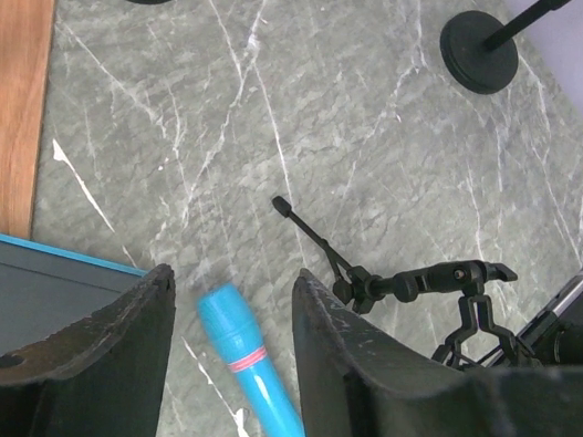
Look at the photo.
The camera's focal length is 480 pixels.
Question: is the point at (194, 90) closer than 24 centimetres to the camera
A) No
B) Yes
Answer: A) No

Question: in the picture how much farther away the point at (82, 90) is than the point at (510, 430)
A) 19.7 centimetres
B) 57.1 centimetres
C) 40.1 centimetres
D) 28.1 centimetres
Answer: C) 40.1 centimetres

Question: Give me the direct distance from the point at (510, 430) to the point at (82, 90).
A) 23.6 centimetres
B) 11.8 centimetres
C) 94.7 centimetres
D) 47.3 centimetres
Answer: D) 47.3 centimetres

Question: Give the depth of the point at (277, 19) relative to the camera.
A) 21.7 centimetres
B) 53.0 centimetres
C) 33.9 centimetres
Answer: B) 53.0 centimetres

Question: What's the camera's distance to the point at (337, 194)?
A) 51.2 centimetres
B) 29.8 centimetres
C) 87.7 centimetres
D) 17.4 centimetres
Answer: A) 51.2 centimetres

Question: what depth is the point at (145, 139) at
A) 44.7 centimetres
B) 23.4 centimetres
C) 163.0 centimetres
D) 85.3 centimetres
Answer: A) 44.7 centimetres

